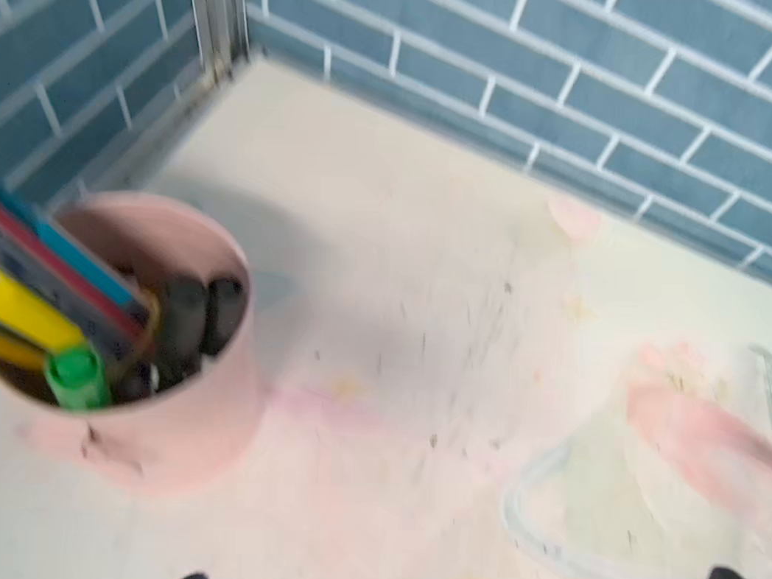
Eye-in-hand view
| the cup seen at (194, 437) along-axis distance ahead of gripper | 11 cm |
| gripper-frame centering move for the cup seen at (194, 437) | 12 cm left; 7 cm down |
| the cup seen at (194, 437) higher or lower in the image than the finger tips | higher |
